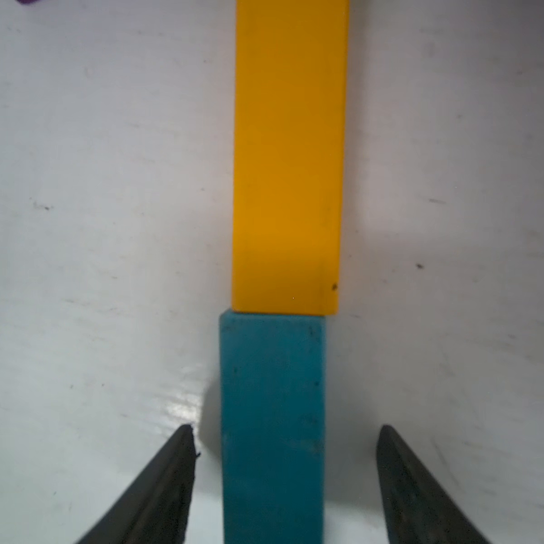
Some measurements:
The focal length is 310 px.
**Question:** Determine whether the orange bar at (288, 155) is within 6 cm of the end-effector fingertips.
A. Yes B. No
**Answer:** B

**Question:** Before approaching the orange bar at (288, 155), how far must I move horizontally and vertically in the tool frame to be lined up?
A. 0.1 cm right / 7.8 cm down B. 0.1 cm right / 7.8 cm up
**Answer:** B

